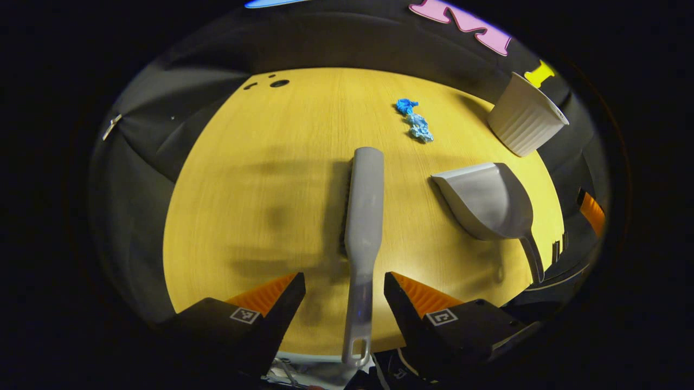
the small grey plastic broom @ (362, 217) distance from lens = 15.8 cm
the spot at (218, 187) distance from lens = 20.9 cm
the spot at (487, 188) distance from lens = 23.8 cm
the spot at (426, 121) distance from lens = 30.1 cm
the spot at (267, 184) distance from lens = 21.8 cm
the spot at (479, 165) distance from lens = 26.3 cm
